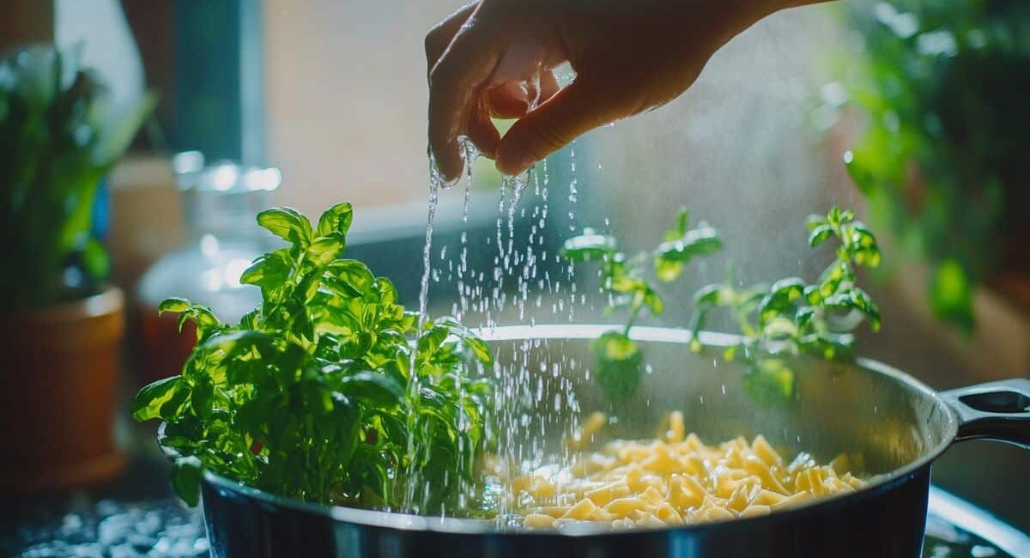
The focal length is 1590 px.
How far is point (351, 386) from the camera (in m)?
0.574
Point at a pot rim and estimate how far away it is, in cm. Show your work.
Position in the image: (602, 528)
Edges: (213, 485), (954, 417)
Span in the image = sqrt((954 - 213)**2 + (485 - 417)**2) = 744 px
Actual span ~ 26.1 cm
Distance from the camera = focal length * actual span / span in the image = 1590 * 26.1 / 744 = 55.8 cm
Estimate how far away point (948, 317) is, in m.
1.449
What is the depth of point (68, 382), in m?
0.960
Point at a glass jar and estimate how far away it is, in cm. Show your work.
Position in the image: (204, 257)
Edges: (153, 380), (241, 166)
Span in the image = sqrt((241 - 153)**2 + (380 - 166)**2) = 231 px
Actual span ~ 15.5 cm
Distance from the camera = focal length * actual span / span in the image = 1590 * 15.5 / 231 = 106.7 cm
